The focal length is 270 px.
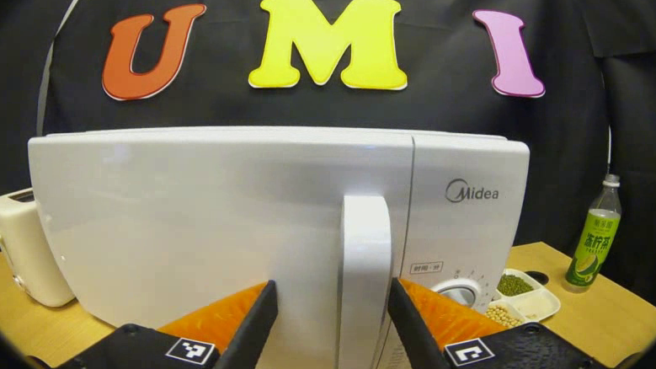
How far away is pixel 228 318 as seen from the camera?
0.10 metres

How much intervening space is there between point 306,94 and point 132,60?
49.1 centimetres

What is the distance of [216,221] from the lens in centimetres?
12.8

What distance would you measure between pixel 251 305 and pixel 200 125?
534 mm

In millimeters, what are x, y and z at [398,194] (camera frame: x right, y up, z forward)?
(33, -5, 122)

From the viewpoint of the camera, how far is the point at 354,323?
11.3cm

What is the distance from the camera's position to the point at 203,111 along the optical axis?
53.3 cm

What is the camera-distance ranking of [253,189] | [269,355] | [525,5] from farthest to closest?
[525,5], [269,355], [253,189]

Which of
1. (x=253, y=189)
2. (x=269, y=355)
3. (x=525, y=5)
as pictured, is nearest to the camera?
(x=253, y=189)

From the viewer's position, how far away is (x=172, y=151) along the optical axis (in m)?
0.12

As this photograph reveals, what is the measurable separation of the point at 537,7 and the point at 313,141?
3.056 feet

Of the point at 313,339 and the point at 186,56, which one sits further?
the point at 186,56

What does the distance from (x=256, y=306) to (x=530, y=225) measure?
0.75 meters

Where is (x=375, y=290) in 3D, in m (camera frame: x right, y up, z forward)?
(0.020, -0.052, 0.107)

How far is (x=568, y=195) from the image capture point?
21.93 inches

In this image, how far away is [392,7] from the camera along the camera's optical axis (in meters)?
0.50

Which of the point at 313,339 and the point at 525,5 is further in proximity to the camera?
the point at 525,5

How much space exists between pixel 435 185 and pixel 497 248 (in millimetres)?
61

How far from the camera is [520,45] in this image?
48.3cm

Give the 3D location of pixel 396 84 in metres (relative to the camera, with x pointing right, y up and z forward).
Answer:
(0.146, 0.242, 0.529)

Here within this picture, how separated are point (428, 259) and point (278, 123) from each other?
1.581 ft

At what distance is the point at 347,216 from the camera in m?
0.11
